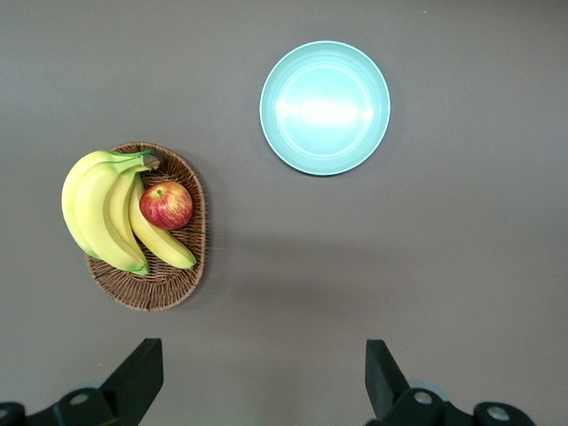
Determine whether the red-yellow apple is wider than 100 millimetres. Write 1 for yes and 0 for no.
0
Any idea how wide the pale mint-green plate is? A rough figure will do.
~199 millimetres
I want to know how far the red-yellow apple is from the camera. A rough figure will do.
~510 millimetres
